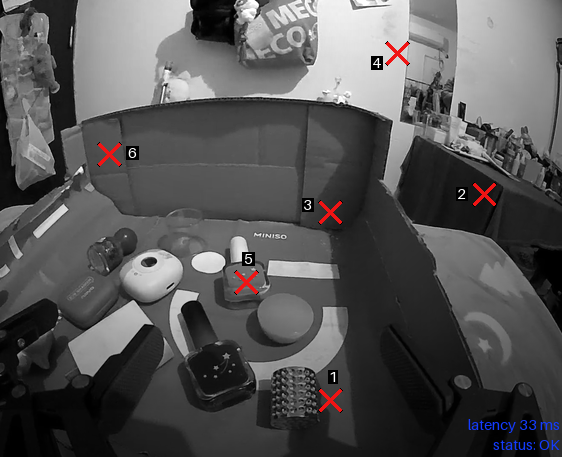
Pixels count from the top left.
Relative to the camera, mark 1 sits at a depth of 0.128 m.
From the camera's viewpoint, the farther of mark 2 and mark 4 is mark 4.
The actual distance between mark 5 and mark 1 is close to 0.103 m.
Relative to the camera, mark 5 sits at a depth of 0.190 m.
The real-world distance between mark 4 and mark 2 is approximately 0.780 m.
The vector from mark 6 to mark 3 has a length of 0.274 m.
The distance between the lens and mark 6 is 0.263 m.
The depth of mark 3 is 0.283 m.
